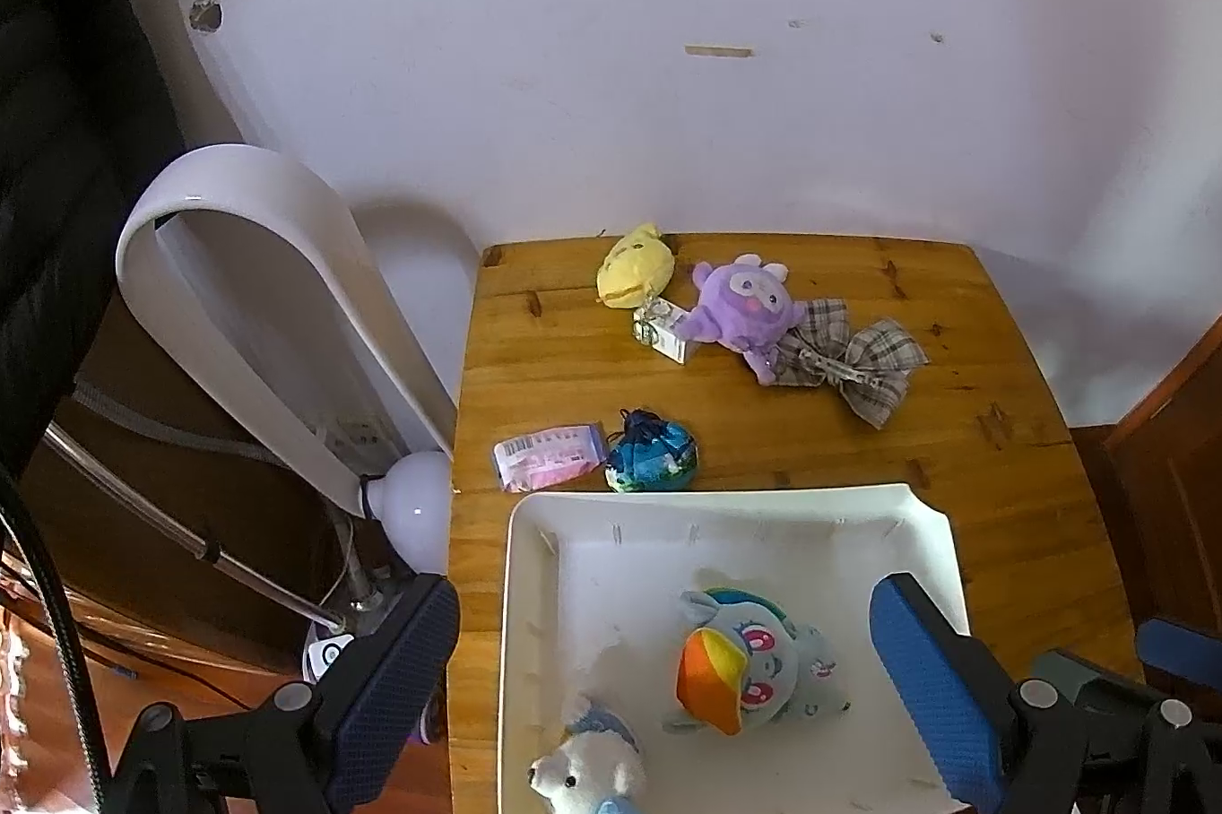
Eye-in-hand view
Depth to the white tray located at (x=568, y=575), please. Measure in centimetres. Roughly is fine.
39 cm from the camera.
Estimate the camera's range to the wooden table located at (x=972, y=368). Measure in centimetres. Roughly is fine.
Depth: 51 cm.
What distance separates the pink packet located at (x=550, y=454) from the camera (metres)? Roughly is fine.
0.43 m from the camera.
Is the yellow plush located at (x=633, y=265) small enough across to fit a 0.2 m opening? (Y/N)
Y.
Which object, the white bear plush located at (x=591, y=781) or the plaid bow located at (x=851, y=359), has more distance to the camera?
The plaid bow lies farther out.
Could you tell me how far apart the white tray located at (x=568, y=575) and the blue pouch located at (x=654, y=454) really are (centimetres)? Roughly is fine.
About 11 cm apart.
